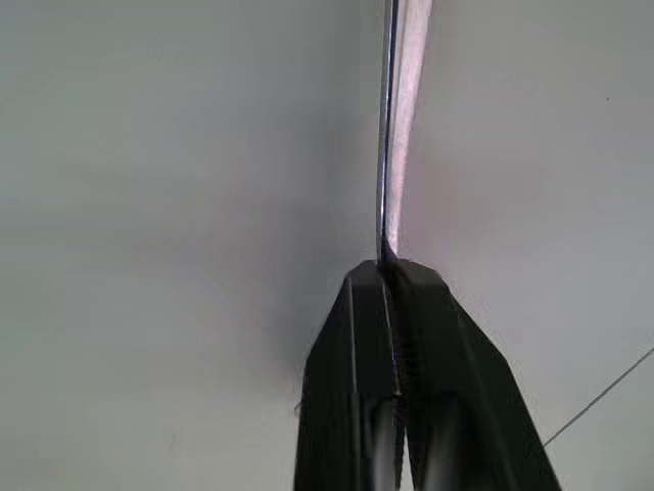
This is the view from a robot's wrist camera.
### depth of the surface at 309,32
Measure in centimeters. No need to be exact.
The camera is 8 centimeters from the surface at 309,32.

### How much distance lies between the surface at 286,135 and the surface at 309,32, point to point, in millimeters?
Just about 21 millimeters.

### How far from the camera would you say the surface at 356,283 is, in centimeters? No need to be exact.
8 centimeters.

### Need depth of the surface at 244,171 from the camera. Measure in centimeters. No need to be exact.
Depth: 9 centimeters.

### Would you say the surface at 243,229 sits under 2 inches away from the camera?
no

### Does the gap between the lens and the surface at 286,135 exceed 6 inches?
no

